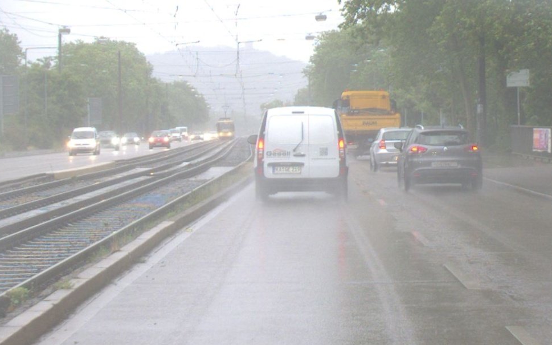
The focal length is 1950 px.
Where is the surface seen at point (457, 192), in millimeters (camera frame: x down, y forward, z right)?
(427, 42012, 3902)

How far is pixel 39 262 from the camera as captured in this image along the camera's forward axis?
25488 mm

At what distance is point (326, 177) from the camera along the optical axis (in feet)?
116

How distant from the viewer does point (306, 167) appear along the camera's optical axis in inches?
1395

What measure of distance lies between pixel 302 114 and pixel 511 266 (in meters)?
15.9

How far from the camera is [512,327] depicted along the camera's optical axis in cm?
1435

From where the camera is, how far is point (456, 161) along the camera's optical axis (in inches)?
1653

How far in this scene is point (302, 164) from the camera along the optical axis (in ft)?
116

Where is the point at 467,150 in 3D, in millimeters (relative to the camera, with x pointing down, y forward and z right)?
(-477, 42019, 4128)

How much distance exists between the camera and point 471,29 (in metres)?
79.7

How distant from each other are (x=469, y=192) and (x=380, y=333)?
28.4 metres

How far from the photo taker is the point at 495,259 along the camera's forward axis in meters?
21.0

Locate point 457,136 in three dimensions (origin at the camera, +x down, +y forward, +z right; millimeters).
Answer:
(-791, 42400, 3940)

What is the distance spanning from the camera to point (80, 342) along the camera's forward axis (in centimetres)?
1339
